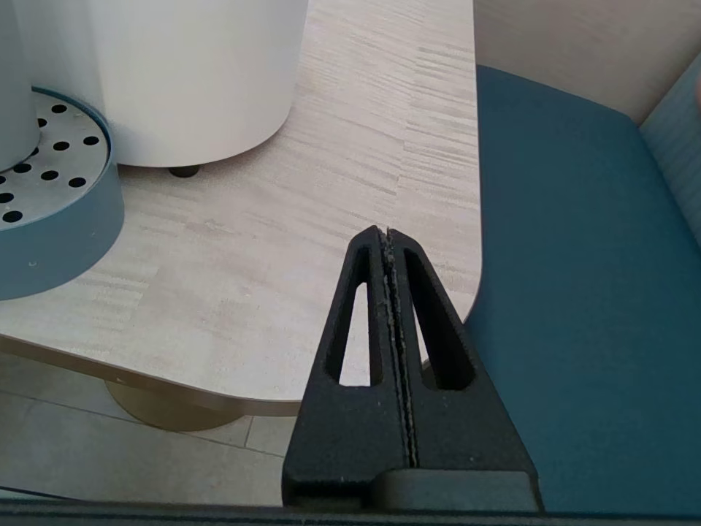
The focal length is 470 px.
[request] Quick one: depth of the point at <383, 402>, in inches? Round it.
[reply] 3
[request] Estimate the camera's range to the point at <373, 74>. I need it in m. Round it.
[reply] 0.47
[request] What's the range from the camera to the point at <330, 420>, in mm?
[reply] 75
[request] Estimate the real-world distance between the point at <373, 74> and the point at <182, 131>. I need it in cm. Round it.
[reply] 25
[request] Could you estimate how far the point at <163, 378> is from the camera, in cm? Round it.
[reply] 23
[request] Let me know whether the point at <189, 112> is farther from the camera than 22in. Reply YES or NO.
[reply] NO
